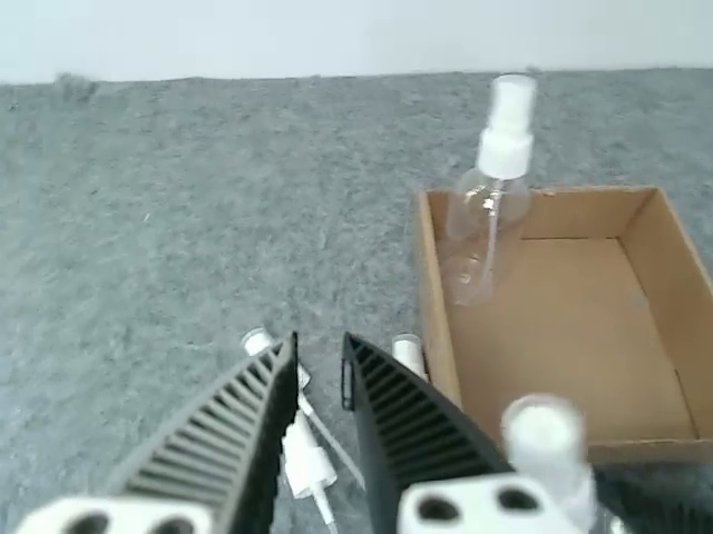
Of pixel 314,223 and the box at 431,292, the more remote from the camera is pixel 314,223.
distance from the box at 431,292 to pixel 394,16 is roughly 306 millimetres
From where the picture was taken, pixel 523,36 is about 501 millimetres away.
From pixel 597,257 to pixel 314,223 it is 209 millimetres.
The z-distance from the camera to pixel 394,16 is 476 millimetres.
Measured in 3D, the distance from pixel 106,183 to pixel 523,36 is 411 millimetres.
